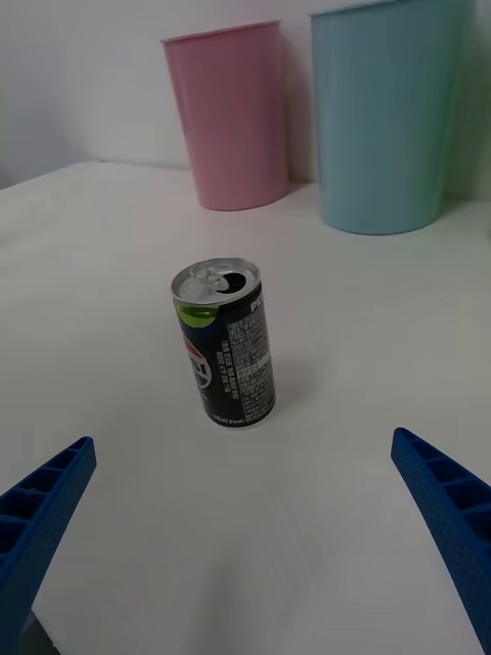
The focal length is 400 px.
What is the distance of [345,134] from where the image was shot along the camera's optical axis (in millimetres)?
427

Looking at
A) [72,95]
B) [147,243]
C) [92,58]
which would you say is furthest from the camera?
[72,95]

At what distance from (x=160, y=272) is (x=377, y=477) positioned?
1.110 ft

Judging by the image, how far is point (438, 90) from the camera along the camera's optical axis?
1.270 feet

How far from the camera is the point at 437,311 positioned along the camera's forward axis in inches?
13.61

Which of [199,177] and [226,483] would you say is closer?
[226,483]

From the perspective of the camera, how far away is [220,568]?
0.669ft

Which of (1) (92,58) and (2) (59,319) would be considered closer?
(2) (59,319)

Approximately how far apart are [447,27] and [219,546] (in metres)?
0.45

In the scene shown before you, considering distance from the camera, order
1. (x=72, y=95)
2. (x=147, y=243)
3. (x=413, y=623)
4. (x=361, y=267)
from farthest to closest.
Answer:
(x=72, y=95), (x=147, y=243), (x=361, y=267), (x=413, y=623)

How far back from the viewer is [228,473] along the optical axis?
24.8cm

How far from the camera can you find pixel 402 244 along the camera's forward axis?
1.480 feet

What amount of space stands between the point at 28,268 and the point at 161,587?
0.47m

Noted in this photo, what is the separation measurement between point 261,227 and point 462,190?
270 mm

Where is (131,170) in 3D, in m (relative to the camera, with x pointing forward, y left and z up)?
(0.896, 0.246, 0.359)

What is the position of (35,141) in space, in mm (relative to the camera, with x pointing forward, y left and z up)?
(1153, 597, 548)

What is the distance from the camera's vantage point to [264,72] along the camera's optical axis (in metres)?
0.51

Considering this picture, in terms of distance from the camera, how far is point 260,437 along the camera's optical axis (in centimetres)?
26.6

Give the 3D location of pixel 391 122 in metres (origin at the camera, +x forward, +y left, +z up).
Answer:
(0.401, -0.151, 0.210)

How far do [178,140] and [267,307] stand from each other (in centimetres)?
56.6

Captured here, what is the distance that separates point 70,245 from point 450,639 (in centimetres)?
59.7

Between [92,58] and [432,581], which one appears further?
[92,58]

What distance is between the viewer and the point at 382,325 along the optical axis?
34.1 centimetres
